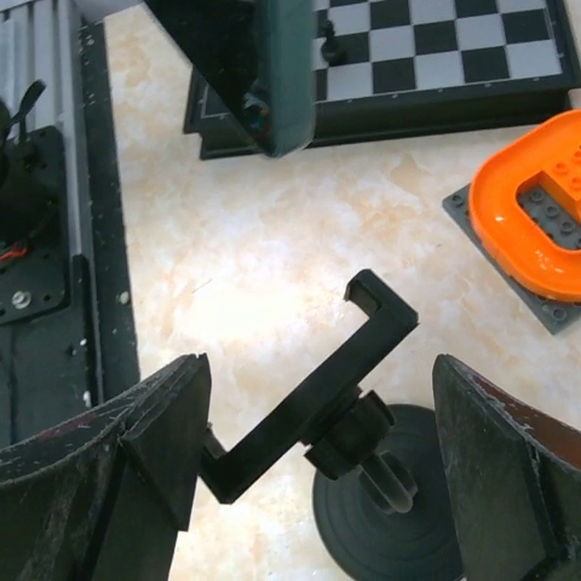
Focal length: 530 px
### Determine how far the end effector tips are from the glossy black rectangular phone at pixel [243, 39]. (in metres) Return JSON.
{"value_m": 0.092}

